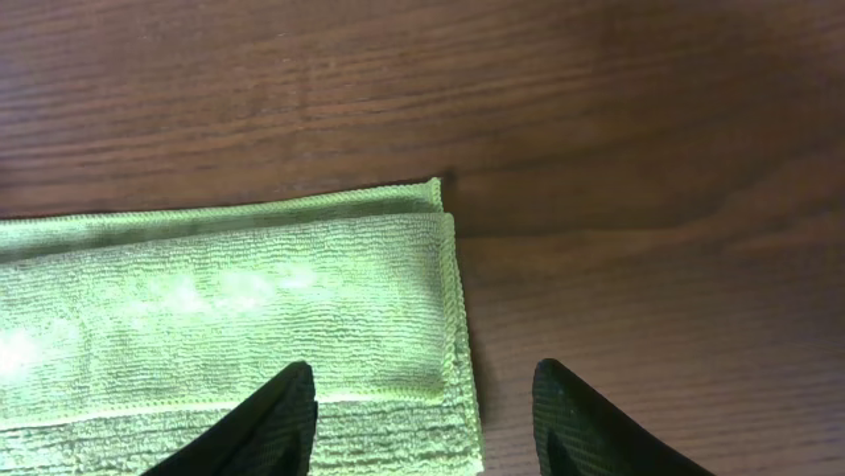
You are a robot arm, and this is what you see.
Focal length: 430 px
How far does the cloth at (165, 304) sit from the gripper fingertips? (in centimetres) Number only.
Answer:
12.1
